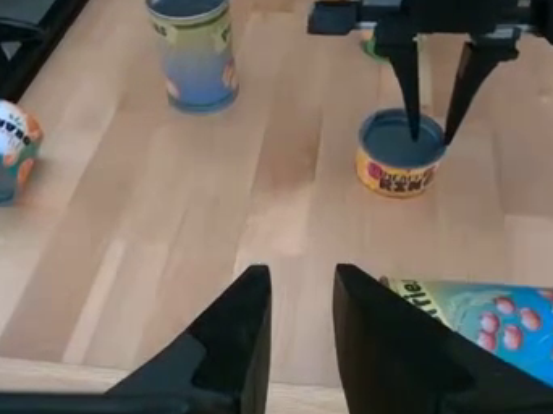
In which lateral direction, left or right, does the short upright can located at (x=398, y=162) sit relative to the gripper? right
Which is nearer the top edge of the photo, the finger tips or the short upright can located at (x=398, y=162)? the short upright can located at (x=398, y=162)
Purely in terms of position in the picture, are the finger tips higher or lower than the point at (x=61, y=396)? higher
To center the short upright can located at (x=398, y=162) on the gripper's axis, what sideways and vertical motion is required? right by 96 mm / down by 53 mm
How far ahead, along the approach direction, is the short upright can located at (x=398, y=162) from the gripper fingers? approximately 268 mm
